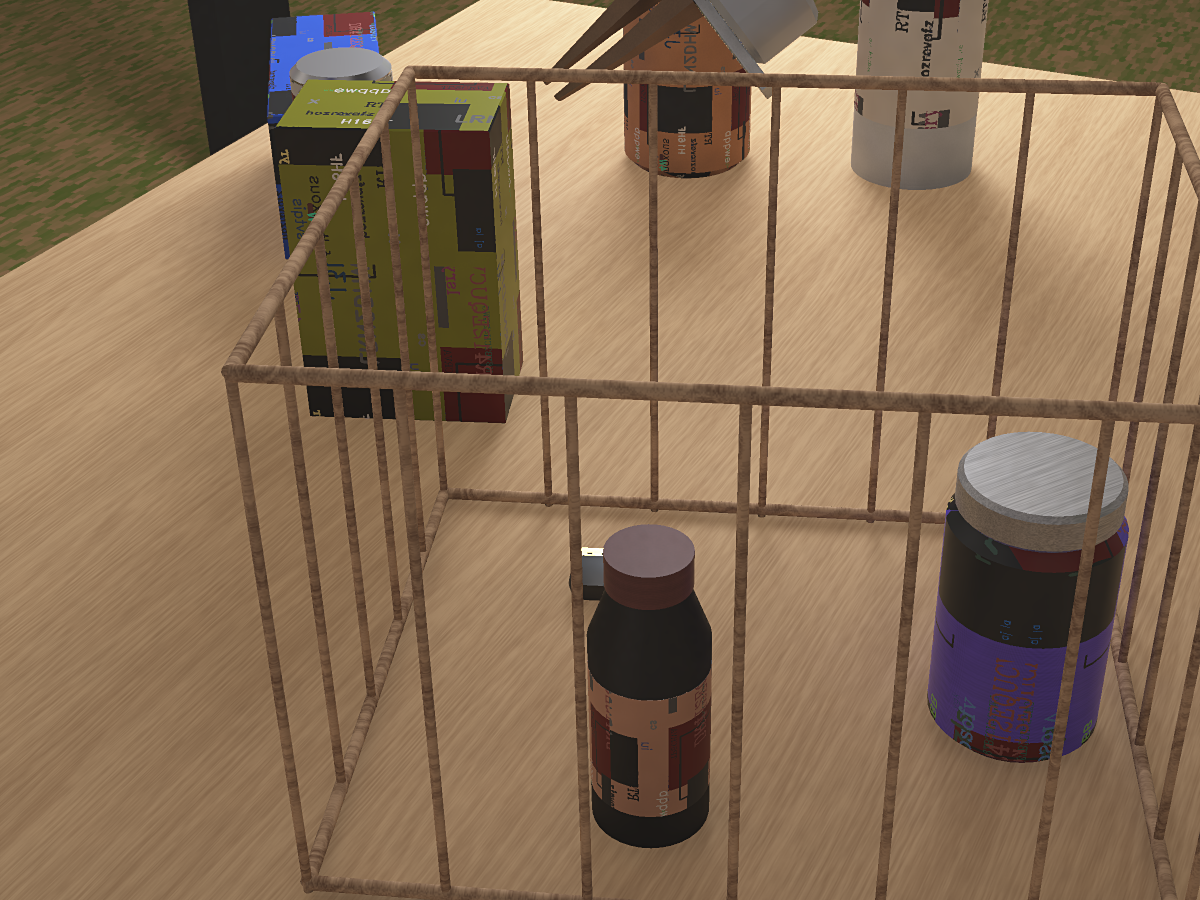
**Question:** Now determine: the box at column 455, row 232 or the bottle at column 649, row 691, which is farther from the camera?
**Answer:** the box

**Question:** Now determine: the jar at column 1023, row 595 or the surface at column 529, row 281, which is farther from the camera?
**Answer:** the surface at column 529, row 281

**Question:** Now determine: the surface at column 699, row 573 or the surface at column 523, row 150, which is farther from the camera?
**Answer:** the surface at column 523, row 150

